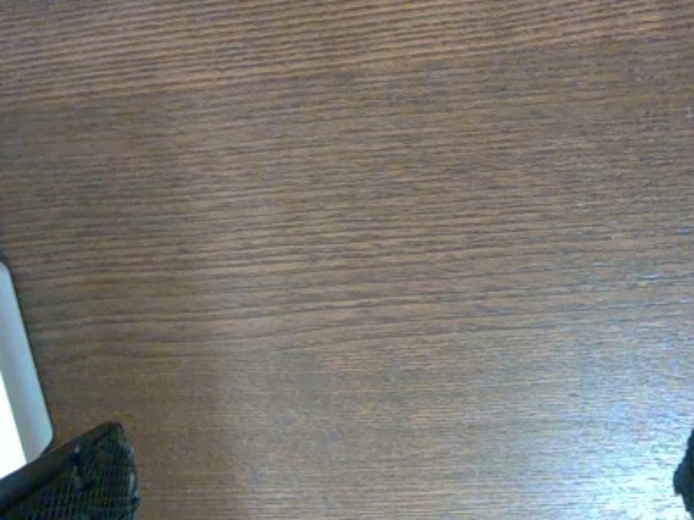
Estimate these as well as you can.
I want to know how far the point at 608,39 is from the camera.
0.191 m
Compute the depth of the point at 4,86 in camera coordinates.
0.235 m
Is the point at 37,322 located more distant from the camera compared to the point at 468,6?
Yes
What's the z-distance of the point at 190,108 from the camera?
0.223 m
What's the distance from my viewpoint to the point at 524,25?
0.196 m
Give the depth of the point at 512,51 relative to the camera.
0.198 m
Next, the distance between the point at 512,51 and the point at 468,6.
0.023 m
